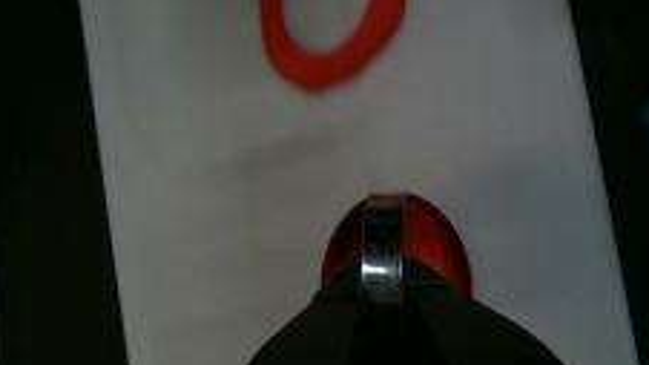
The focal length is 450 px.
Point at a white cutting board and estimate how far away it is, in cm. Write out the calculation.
Pixel: (228, 185)
Opposite edges: (109, 195), (589, 128)
Apparent size = sqrt((589 - 109)**2 + (195 - 128)**2) = 485 px
True size ~ 29.6 cm
Distance from the camera = focal length * true size / apparent size = 450 * 29.6 / 485 = 27.5 cm
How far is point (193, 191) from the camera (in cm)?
28.6
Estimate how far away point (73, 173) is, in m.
0.308
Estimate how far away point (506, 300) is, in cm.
24.1
